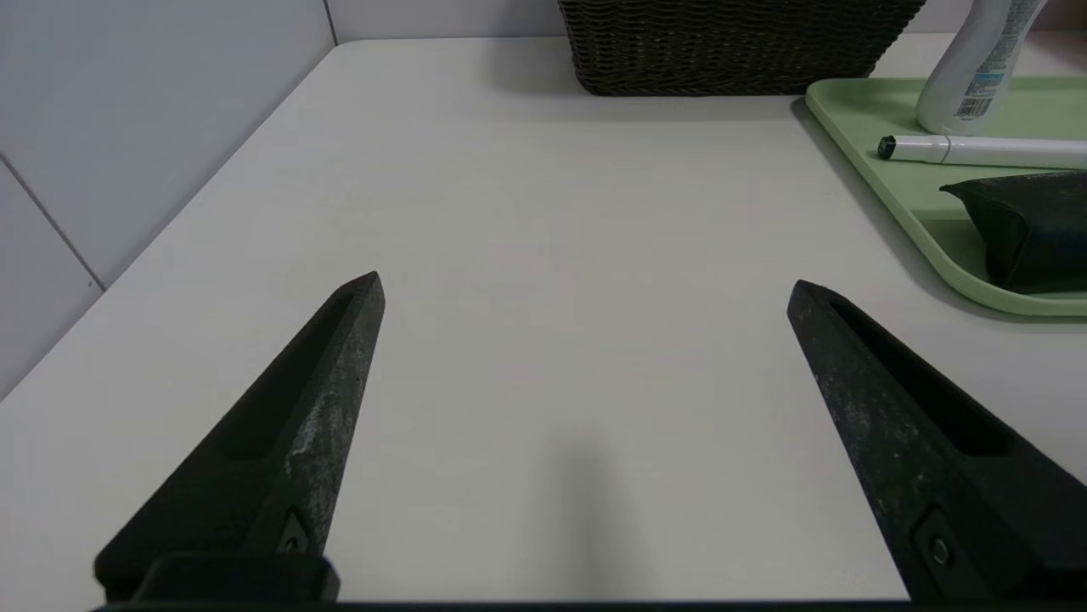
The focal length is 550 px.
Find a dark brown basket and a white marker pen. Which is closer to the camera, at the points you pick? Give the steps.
Dark brown basket: at (658, 48), depth: about 40.8 cm
White marker pen: at (937, 150), depth: about 34.2 cm
Comparison: 34.2 < 40.8
Closer to the camera: white marker pen
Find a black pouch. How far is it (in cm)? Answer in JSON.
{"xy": [1028, 206], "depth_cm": 24.5}
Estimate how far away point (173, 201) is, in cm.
34.2
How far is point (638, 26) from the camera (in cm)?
39.3
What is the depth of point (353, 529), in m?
0.185
